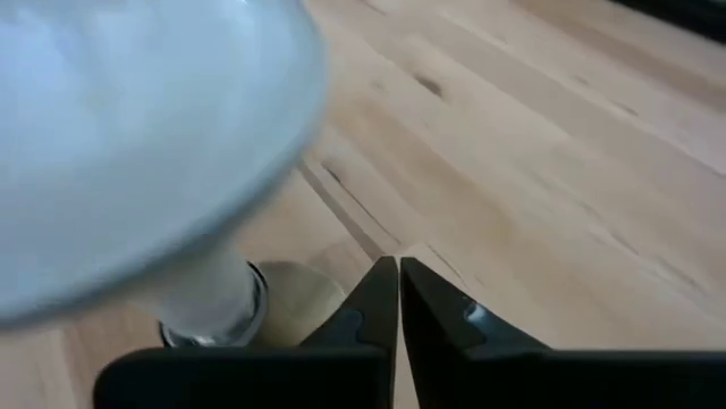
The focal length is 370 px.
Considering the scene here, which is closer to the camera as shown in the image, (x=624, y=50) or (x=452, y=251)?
(x=452, y=251)

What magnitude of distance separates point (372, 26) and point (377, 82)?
3.60 inches

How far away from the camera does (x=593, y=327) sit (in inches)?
7.59

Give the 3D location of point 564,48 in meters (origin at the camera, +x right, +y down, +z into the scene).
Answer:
(0.182, -0.145, 0.331)

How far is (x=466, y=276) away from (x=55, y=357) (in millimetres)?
239

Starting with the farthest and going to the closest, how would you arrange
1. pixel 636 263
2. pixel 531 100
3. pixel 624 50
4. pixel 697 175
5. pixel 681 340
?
pixel 624 50
pixel 531 100
pixel 697 175
pixel 636 263
pixel 681 340

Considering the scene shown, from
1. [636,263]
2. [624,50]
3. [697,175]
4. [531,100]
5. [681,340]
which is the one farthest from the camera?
[624,50]

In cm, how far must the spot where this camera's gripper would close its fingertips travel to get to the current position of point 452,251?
12.3

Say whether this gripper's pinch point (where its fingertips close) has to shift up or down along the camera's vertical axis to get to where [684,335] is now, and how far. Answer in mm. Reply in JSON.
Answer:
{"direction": "down", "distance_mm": 48}

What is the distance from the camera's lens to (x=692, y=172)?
0.802ft

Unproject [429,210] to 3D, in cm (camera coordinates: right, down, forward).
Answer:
(4.3, 0.2, 24.2)

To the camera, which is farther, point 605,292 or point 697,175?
point 697,175

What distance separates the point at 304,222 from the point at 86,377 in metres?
0.147

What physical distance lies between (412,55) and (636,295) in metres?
0.259

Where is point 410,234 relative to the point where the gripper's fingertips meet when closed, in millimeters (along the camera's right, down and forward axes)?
(18, -1, 124)

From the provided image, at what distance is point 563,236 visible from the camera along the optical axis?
8.83 inches

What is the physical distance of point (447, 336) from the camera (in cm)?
6.4

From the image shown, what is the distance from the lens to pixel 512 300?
8.05 inches

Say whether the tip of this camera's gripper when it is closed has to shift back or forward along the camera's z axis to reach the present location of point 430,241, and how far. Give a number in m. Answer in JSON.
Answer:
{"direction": "forward", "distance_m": 0.120}

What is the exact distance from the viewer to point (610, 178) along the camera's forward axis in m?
0.246

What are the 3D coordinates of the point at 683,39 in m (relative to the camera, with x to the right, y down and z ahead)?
(0.287, -0.151, 0.327)

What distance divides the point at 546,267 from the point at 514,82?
17.1 centimetres

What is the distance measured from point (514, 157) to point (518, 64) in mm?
112

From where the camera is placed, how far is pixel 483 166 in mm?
260

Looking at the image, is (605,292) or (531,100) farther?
(531,100)

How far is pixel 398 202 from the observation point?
0.812 feet

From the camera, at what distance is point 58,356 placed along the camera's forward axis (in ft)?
0.673
